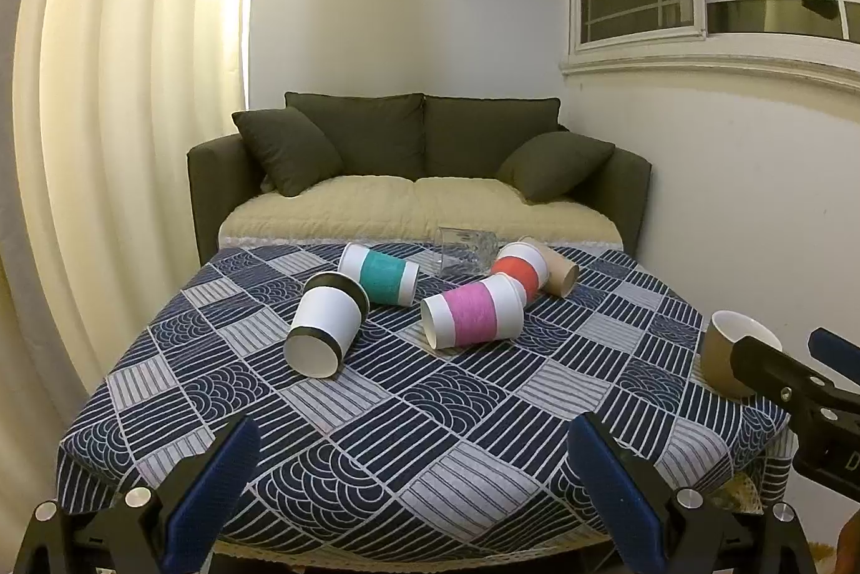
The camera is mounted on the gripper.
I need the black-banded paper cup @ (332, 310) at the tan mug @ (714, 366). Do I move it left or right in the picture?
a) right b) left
a
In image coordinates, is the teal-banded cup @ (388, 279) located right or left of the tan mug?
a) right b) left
b
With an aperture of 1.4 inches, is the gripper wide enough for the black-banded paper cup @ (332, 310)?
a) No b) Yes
a
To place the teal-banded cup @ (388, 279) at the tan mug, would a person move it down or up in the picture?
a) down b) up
a
